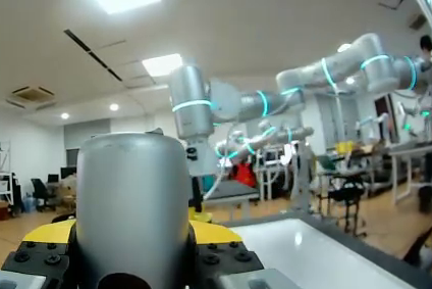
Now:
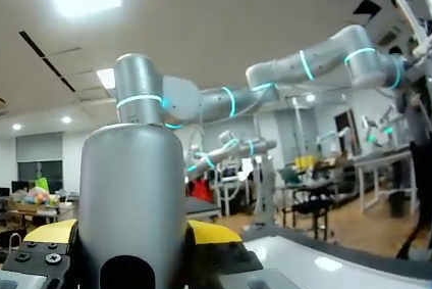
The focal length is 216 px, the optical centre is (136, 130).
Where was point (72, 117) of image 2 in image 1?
[120, 105]
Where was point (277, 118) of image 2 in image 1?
[319, 103]
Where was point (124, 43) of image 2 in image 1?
[168, 35]
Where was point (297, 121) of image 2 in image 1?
[336, 106]
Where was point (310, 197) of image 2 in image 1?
[345, 185]
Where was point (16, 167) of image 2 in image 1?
[65, 154]
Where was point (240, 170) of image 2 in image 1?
[283, 153]
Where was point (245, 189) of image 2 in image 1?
[284, 174]
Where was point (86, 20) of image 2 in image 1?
[127, 16]
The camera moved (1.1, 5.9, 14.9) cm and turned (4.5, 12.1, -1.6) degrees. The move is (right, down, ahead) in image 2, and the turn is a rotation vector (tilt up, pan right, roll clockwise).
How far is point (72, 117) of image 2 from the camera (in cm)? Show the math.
Match in image 1: (120, 105)
Lens distortion: small
With the camera's turn undone = (120, 105) rotated by (-4.5, -12.1, 1.6) degrees = (73, 120)
Disparity in y = 120 - 117 = 3 px, too small to triangulate
Depth ≈ 477.6 cm
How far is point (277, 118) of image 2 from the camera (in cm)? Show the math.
Match in image 1: (319, 103)
Lens distortion: too large to triangulate
Depth ≈ 491.7 cm
